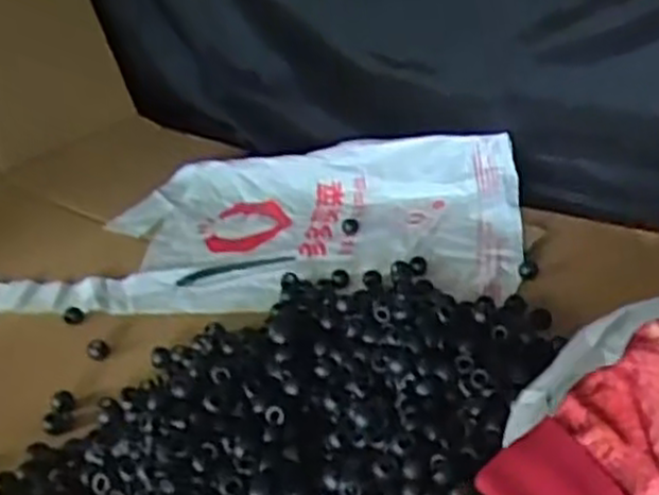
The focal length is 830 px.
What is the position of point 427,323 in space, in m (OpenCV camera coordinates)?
(0.068, 0.053, 0.574)

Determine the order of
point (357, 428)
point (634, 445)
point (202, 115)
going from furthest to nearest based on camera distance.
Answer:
point (202, 115), point (357, 428), point (634, 445)

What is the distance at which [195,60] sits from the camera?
986mm

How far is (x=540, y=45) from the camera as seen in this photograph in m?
0.679

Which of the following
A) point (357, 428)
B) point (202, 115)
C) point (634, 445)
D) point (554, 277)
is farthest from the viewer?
point (202, 115)

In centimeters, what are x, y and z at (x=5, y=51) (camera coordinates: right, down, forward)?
(-41.9, -25.4, 109.4)

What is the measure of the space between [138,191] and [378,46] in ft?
1.094

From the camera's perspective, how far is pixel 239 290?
2.298 ft

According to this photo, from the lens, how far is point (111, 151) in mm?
1008

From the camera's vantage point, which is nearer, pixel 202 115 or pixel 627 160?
pixel 627 160

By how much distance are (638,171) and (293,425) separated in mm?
379

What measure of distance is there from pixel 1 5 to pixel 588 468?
98.7 centimetres

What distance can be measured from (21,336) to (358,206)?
0.318 m

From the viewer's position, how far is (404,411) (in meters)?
0.508

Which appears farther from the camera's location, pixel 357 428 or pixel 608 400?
pixel 357 428

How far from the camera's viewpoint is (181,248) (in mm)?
775

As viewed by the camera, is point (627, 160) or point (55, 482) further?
point (627, 160)

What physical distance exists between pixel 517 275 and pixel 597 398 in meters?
0.331

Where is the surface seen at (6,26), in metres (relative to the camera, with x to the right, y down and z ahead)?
(-0.412, -0.283, 1.078)

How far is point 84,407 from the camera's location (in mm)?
593

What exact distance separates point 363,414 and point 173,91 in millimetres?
647

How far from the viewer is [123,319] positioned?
0.687 meters

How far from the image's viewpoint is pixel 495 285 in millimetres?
647
